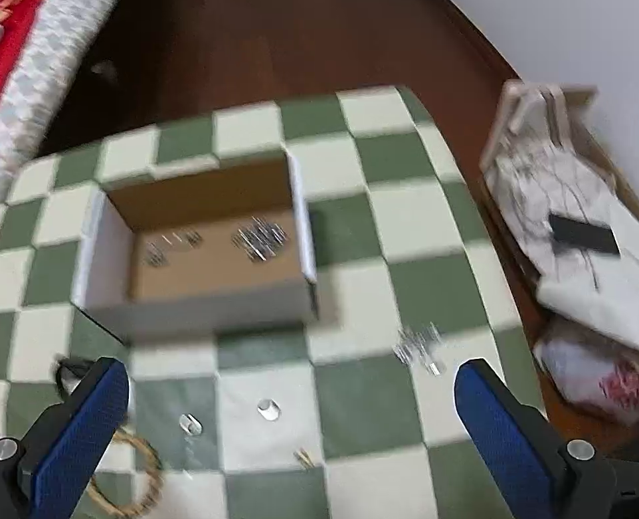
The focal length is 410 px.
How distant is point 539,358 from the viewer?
70.3 centimetres

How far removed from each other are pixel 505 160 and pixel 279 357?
601 millimetres

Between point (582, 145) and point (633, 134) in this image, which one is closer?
point (633, 134)

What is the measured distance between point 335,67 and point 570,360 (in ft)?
3.53

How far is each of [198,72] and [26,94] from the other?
790 millimetres

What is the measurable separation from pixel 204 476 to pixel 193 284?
16.7 cm

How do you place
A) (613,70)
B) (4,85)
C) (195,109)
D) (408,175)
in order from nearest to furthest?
(408,175)
(4,85)
(613,70)
(195,109)

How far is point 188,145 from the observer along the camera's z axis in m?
0.44

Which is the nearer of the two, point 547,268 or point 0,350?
point 0,350

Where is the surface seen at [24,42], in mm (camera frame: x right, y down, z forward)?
(-638, -475, 627)

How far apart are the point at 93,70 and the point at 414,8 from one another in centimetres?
132.7

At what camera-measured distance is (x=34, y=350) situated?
1.061ft

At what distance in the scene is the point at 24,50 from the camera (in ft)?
2.02

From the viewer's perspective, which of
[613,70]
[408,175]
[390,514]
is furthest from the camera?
[613,70]

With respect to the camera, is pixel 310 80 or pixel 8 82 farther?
pixel 310 80

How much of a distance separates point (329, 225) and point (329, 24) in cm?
131.9

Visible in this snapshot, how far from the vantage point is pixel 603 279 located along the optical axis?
0.57m

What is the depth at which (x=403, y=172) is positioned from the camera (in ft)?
1.33

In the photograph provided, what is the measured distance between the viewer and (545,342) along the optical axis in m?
0.70

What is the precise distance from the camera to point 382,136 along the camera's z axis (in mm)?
433

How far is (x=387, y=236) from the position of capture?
36.8 cm

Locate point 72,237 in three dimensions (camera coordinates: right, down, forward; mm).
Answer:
(-269, -23, 389)

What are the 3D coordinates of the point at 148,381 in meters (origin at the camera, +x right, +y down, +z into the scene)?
(-0.140, 0.102, 0.309)
